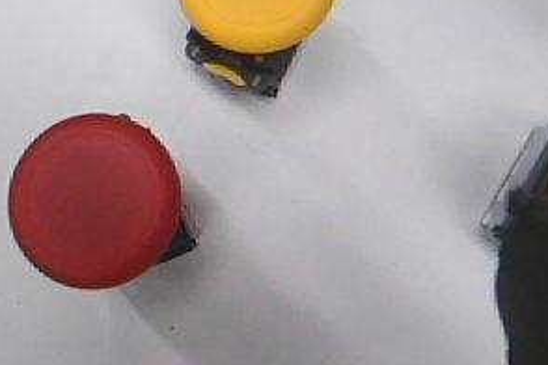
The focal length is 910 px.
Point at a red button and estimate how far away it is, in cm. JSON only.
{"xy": [95, 183], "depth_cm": 19.9}
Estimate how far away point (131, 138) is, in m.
0.201
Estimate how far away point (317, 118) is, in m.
0.275
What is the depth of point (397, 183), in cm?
26.9
